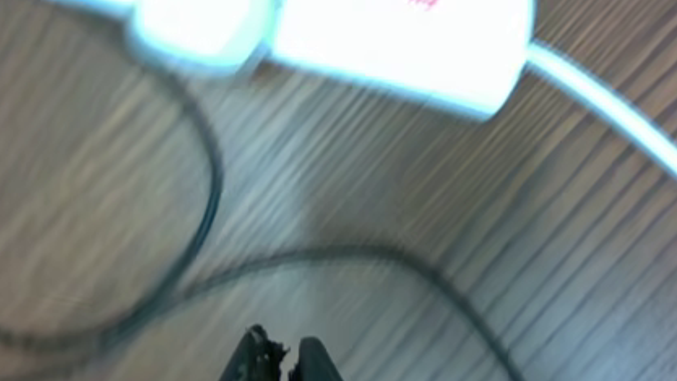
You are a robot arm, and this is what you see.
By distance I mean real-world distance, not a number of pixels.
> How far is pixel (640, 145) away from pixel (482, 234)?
Around 8.0 cm
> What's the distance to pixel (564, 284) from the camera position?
Around 25.4 cm
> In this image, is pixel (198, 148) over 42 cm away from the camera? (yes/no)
No
